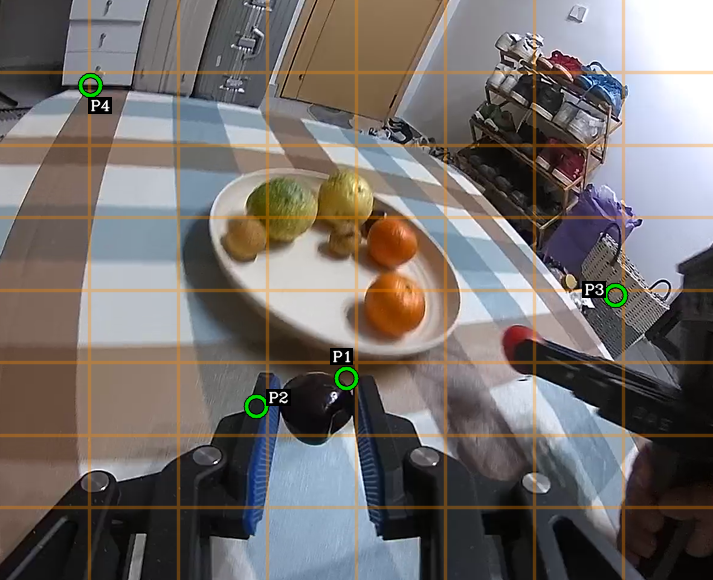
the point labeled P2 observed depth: 3.9 inches.
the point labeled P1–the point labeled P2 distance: 4.8 inches.
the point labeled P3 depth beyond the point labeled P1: 30.2 inches.
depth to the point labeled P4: 46.5 inches.
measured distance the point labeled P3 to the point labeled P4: 88.4 inches.
